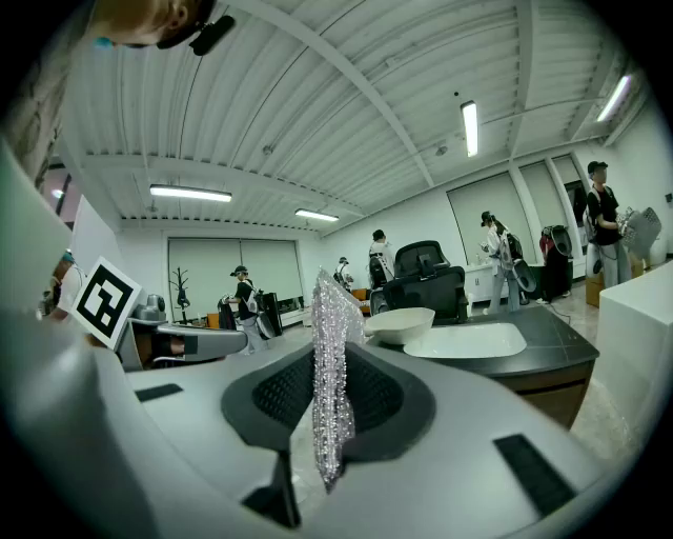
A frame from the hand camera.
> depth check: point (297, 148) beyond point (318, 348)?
yes
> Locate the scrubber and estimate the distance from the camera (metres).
(334, 315), 0.1 metres
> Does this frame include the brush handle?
no
